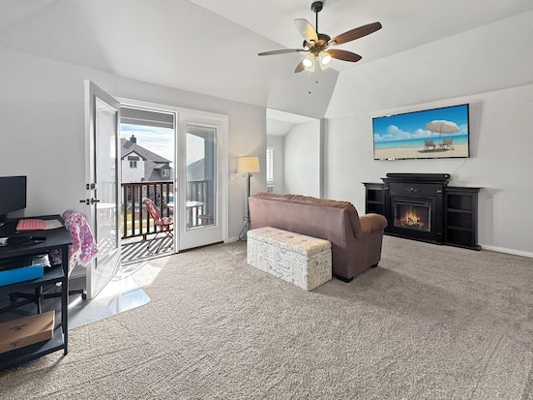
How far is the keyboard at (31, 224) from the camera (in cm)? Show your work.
Endpoints: (16, 226), (46, 224)
Actual span ~ 23.3 cm
Span in the image = sqrt((46 - 16)**2 + (226 - 224)**2) = 30 px
Focal length ~ 260 px
Depth = focal length * actual span / span in the image = 260 * 23.3 / 30 = 201.9 cm
